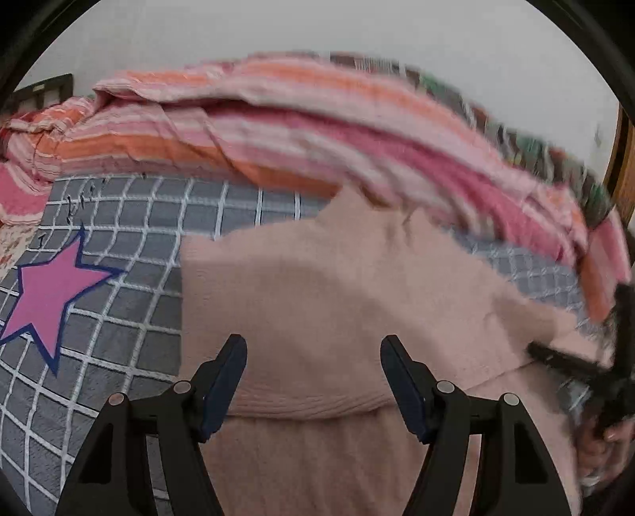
Tell me the distance between the grey checked blanket at (131, 318) and the pink sweater at (337, 286).
~17.3 cm
What is the true 3D distance from the point at (259, 464) to the point at (376, 182)?
~30.2 cm
What's the camera depth reading for the pink sweater at (337, 286)?
~20.4 cm
